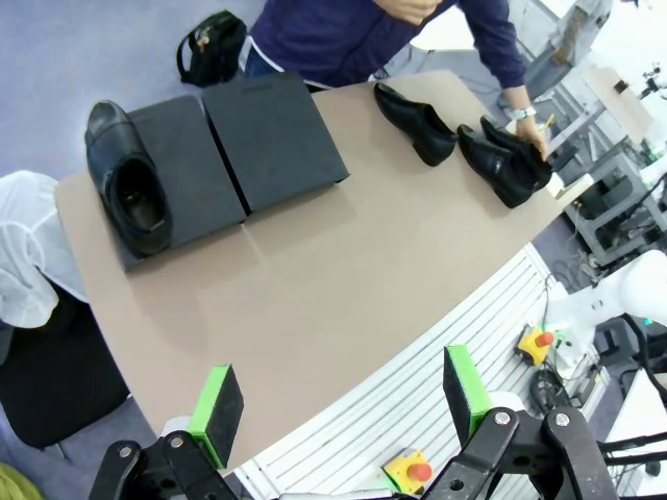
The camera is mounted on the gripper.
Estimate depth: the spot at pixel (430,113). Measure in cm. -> about 85 cm
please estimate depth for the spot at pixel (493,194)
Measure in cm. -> about 94 cm
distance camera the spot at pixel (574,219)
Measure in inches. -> about 92 in
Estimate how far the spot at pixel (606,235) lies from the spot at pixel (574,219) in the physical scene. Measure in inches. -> about 13 in
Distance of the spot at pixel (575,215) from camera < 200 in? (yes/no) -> yes
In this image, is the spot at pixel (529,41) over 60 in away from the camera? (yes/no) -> yes
